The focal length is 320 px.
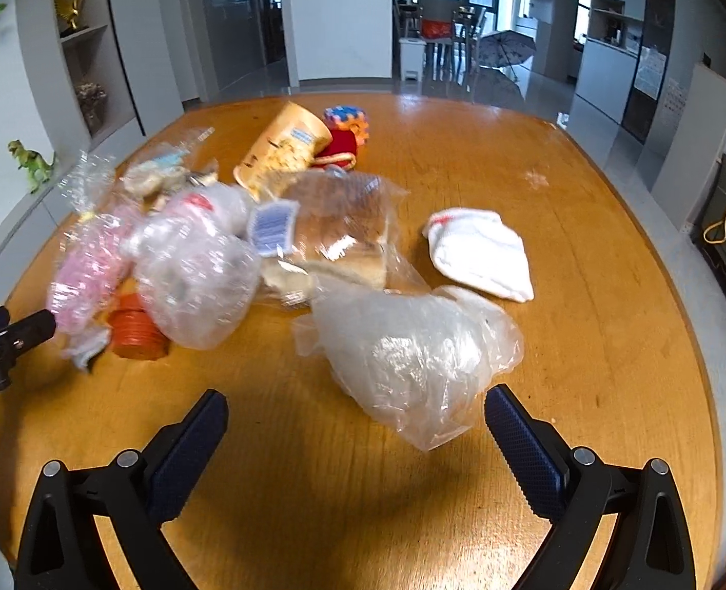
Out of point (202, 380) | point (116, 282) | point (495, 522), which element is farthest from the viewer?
point (116, 282)

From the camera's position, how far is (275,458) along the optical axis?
0.129m

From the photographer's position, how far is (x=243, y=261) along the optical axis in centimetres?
13.2

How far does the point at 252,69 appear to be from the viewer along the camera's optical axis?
266.8cm

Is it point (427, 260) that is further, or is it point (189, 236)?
point (427, 260)

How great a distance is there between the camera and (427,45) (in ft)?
7.219

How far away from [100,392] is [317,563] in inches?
6.25

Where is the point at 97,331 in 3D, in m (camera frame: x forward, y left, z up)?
(0.157, 0.180, -0.024)

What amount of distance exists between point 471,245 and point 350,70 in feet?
8.103

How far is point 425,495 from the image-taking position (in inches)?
4.74

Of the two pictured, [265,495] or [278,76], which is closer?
[265,495]

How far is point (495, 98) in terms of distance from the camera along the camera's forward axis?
2.133m

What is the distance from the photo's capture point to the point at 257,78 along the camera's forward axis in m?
2.402

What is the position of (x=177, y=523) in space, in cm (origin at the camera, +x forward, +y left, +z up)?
(10.2, 8.9, -11.0)

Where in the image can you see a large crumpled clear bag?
(416, 352)

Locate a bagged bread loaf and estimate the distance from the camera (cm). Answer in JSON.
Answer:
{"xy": [334, 244], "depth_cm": 14.7}

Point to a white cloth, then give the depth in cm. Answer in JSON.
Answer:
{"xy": [481, 260], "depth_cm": 17.6}

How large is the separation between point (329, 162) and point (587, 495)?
0.291 m

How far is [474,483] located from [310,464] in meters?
0.078

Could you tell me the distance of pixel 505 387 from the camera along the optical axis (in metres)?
0.096
